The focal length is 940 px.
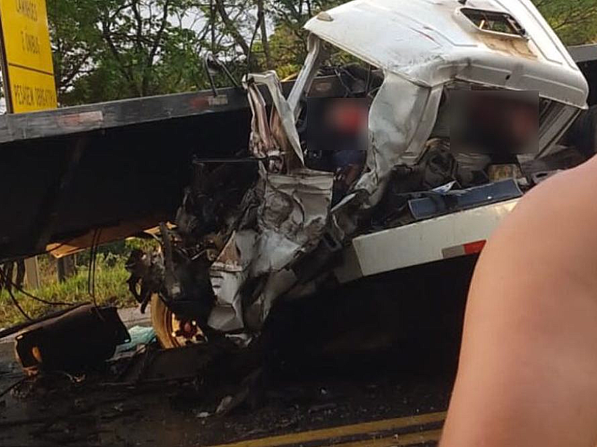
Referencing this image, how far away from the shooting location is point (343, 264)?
14.8ft

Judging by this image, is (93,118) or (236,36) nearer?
(93,118)

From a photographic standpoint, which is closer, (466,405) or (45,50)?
(466,405)

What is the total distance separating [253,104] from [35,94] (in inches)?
107

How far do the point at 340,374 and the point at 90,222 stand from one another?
1.85 metres

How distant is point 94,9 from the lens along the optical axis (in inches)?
605

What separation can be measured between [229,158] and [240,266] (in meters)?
0.71

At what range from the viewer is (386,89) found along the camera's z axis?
450 cm

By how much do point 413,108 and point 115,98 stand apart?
1117 cm

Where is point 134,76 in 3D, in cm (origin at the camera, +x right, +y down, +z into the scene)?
(-274, -245, 1562)

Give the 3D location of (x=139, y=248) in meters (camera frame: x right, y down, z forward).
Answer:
(-0.99, 0.15, 5.82)

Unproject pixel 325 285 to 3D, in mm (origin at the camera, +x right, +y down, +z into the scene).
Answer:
(136, 316, 4749)

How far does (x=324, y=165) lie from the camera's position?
4738 millimetres

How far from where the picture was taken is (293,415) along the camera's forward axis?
476cm

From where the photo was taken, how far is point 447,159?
184 inches

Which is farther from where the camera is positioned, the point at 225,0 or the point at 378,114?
the point at 225,0

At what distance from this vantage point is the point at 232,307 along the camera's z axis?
14.5 feet

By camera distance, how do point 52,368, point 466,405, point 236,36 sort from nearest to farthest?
point 466,405, point 52,368, point 236,36

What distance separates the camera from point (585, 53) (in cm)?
567

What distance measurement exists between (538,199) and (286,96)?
4.11 metres

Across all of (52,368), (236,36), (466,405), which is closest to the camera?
(466,405)

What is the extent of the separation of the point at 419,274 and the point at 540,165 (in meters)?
0.87

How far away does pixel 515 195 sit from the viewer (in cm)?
431
